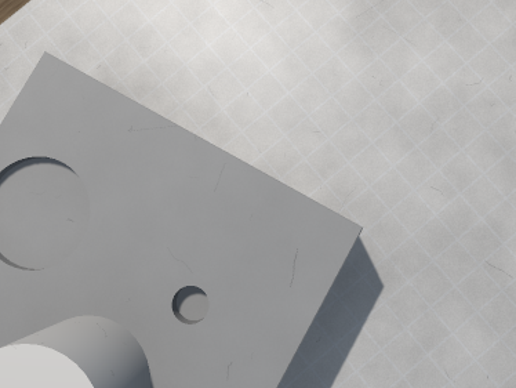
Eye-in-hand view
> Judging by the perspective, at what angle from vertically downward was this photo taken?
7°.
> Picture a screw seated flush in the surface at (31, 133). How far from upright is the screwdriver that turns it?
0°.
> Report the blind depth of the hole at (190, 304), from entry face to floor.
0.7cm.
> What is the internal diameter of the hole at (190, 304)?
1.5cm.
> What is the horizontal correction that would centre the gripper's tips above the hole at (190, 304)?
3.7cm.
